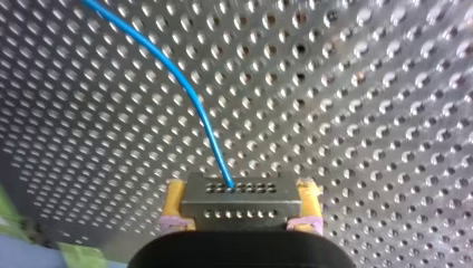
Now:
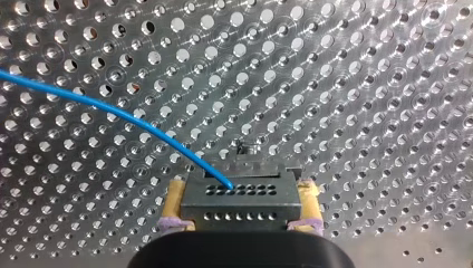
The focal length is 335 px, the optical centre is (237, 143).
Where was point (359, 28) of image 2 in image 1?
out of view
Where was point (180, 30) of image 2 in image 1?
out of view
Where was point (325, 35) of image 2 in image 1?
out of view
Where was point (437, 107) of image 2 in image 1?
out of view
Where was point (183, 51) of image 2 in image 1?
out of view
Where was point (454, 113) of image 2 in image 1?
out of view
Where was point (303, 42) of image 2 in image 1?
out of view
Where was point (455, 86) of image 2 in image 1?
out of view
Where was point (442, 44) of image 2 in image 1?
out of view
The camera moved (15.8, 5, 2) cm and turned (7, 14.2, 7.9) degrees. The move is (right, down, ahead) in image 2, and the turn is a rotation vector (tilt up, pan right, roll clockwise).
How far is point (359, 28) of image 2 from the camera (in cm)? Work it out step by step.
Same point in image 1: out of view, so can't triangulate
Depth by eye ≈ 23.0 cm
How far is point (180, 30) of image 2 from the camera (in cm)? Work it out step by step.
Same point in image 1: out of view, so can't triangulate
Depth by eye ≈ 22.9 cm
